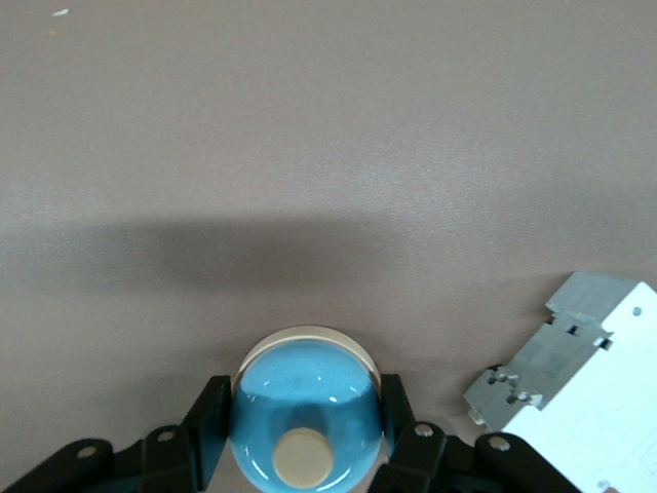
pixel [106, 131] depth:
160mm
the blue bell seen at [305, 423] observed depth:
129mm
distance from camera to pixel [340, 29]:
158mm
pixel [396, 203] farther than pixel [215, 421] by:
30mm
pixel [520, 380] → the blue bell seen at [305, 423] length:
84mm
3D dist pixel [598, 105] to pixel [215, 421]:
191mm
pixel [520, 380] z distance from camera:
151mm
